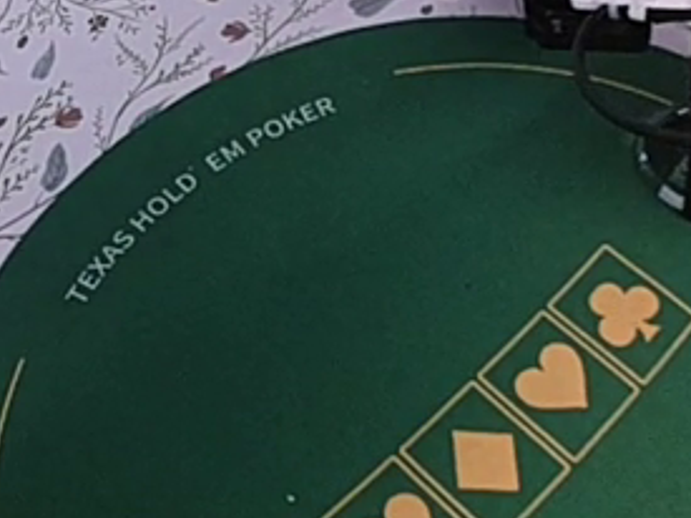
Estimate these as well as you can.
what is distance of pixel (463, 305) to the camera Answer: 37.1 cm.
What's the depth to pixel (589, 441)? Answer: 33.5 cm.
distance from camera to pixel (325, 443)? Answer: 34.3 cm.
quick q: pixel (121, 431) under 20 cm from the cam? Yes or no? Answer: No.
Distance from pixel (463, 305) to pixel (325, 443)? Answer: 8.5 cm.
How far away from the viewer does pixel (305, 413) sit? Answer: 35.0 cm.
